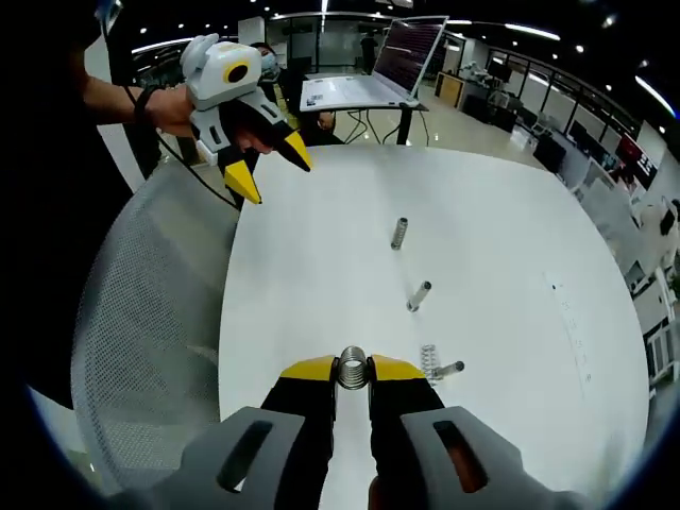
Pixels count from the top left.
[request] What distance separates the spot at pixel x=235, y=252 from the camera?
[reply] approx. 32.5cm
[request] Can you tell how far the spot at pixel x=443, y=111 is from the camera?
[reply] approx. 341.2cm
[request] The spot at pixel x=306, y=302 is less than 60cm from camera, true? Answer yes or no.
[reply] yes
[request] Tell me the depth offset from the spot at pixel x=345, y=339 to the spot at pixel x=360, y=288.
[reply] approx. 4.2cm
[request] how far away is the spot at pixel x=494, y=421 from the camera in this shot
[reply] approx. 18.7cm
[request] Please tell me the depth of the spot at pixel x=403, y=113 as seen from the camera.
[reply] approx. 59.3cm
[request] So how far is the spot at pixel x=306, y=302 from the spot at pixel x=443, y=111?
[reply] approx. 471.8cm
